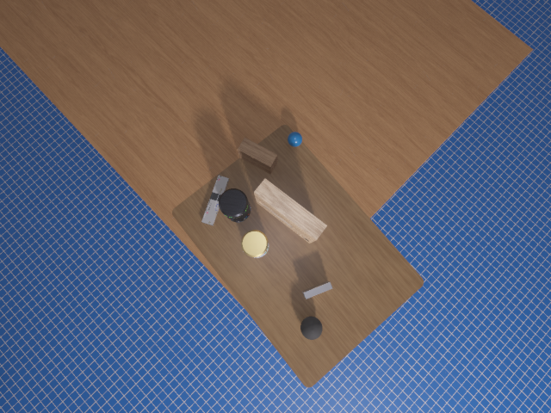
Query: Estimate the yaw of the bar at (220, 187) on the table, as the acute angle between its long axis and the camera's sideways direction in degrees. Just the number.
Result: 73
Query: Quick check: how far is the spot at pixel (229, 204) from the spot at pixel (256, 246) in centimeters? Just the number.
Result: 12.6
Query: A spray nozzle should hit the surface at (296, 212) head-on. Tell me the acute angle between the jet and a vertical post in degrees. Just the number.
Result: 0
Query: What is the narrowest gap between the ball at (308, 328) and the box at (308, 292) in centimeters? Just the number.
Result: 4.6
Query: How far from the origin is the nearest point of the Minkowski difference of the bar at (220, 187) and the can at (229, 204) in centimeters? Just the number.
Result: 1.5
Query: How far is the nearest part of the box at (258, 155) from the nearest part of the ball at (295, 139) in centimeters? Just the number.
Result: 6.1
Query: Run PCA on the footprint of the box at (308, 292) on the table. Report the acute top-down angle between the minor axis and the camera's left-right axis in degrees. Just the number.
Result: 67
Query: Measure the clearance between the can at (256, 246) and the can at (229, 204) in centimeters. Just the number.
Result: 4.6
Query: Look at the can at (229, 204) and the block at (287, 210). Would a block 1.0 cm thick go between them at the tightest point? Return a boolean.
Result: true
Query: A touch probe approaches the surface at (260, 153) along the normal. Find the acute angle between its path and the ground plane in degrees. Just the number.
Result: 90
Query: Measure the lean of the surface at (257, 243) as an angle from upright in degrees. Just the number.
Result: 90
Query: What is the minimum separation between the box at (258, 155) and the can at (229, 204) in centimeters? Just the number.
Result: 9.9
